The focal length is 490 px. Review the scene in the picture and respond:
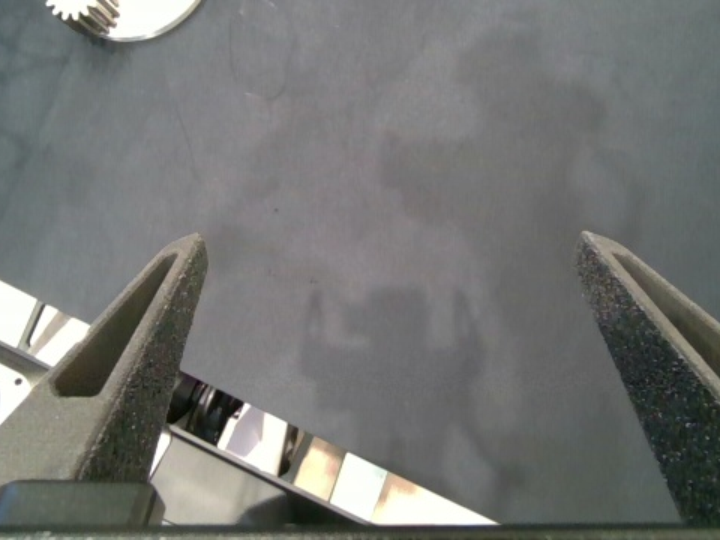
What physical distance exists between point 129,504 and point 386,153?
0.32 m

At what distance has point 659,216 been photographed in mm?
344

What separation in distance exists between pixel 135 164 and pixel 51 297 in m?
0.12

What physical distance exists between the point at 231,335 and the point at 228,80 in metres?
0.19

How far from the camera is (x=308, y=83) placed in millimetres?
359

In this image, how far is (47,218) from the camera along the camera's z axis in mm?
370

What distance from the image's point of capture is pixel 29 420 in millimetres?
72

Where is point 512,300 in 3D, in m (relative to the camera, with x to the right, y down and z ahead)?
(0.108, 0.022, 0.349)

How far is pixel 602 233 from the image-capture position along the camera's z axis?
13.64 inches

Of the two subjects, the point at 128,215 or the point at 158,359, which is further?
the point at 128,215

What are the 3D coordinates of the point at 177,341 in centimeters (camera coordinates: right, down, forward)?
(-4.1, 1.6, 10.7)

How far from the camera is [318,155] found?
14.11 inches

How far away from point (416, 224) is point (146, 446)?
11.21 inches

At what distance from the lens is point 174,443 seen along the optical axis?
40.8 centimetres

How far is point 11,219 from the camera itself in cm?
37.1

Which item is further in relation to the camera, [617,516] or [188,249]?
[617,516]

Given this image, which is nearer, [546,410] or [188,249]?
[188,249]

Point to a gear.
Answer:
[99,12]
